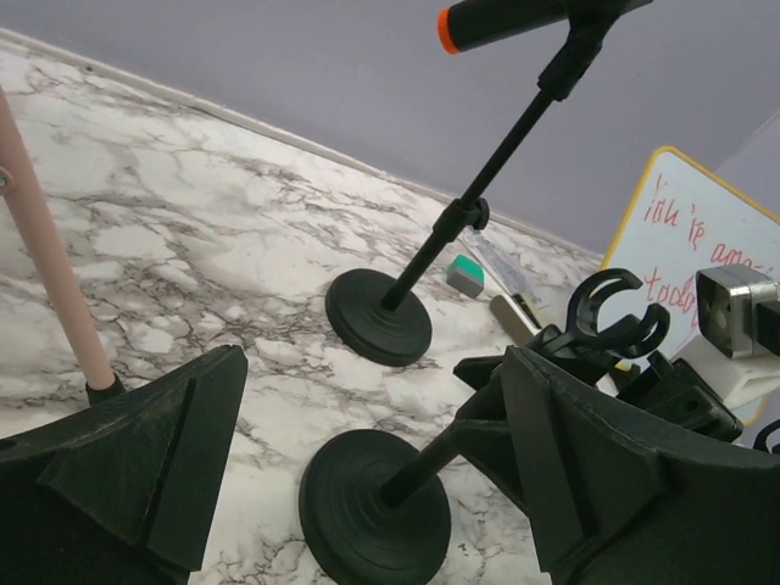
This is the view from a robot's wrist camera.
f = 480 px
For this frame, decide whether the end effector is aligned with the black microphone to within 3 centimetres.
Answer:
nope
What is the forward (approach-axis) distance from the jaw tips to the black microphone? Round it. Don't use digits.
Answer:
twenty-nine centimetres
How far must I push the gripper forward so the fingertips line up with the black mic pole at <378, 316>? Round it. Don't use digits.
Answer:
nineteen centimetres
